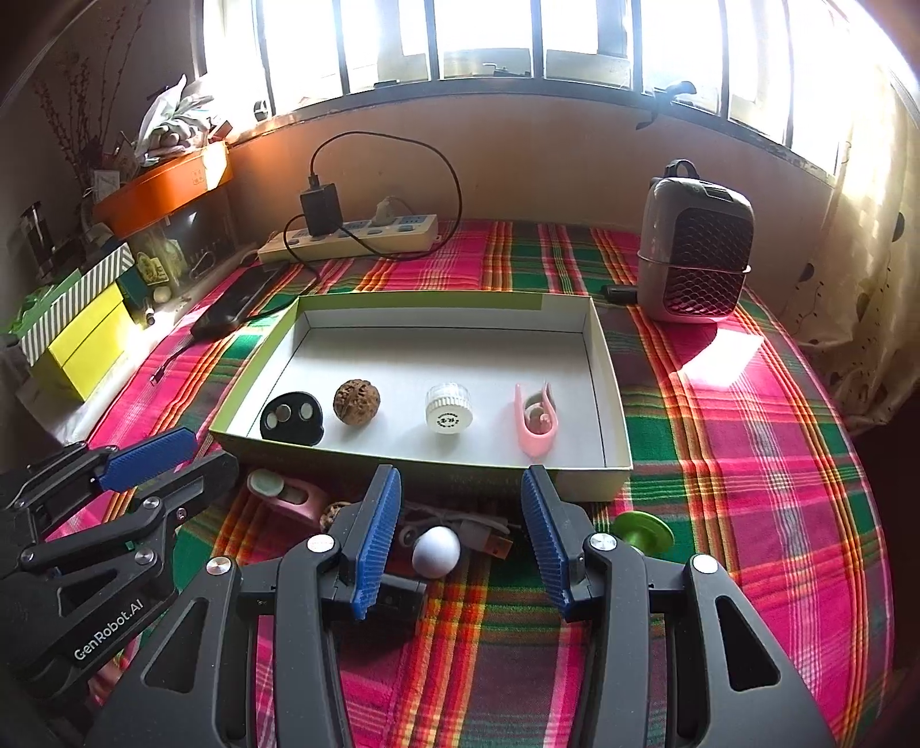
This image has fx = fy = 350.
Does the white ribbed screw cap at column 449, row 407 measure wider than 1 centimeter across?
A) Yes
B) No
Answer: A) Yes
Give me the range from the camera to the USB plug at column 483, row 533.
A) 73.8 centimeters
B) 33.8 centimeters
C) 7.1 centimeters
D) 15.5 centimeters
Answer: D) 15.5 centimeters
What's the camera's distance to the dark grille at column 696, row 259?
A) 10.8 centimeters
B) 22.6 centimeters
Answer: B) 22.6 centimeters
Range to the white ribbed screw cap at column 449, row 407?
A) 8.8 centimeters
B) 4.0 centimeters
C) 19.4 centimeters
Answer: C) 19.4 centimeters
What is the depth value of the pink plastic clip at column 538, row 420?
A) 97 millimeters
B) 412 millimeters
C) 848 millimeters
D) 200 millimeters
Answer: D) 200 millimeters
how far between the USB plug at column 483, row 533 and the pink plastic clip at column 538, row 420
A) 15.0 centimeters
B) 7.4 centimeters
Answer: B) 7.4 centimeters
